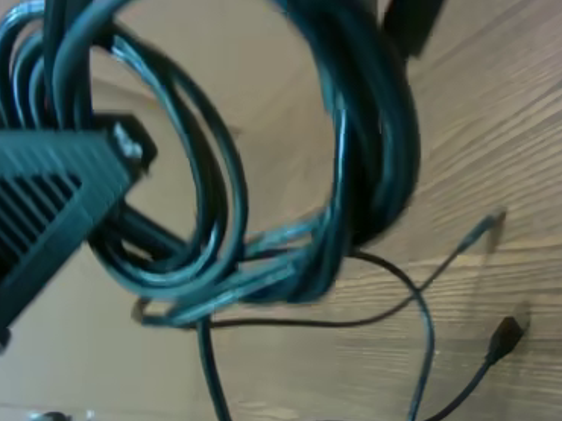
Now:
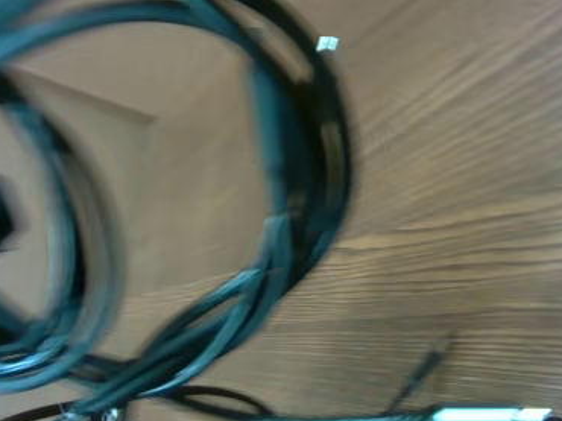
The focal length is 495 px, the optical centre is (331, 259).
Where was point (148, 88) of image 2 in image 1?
[234, 103]
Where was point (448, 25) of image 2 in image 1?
[547, 37]
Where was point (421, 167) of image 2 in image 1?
[516, 185]
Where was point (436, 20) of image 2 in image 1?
[533, 33]
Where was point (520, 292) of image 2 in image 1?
out of view
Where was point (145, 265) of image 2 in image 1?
hidden
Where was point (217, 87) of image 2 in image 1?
[302, 101]
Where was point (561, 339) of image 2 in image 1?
out of view
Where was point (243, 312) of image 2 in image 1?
moved
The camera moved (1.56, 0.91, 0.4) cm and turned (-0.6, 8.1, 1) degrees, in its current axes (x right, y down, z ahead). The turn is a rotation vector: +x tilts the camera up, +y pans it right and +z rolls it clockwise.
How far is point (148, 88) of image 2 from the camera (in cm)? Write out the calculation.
Same point in image 1: (234, 103)
Lens distortion: small
Without the rotation = (234, 103) rotated by (0.6, -8.1, -1) degrees = (155, 93)
Shift in x = 155 - 148 = 7 px, too small to triangulate
Depth ≈ 93.8 cm
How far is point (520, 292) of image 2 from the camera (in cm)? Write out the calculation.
Same point in image 1: out of view, so can't triangulate
Depth ≈ 30.7 cm
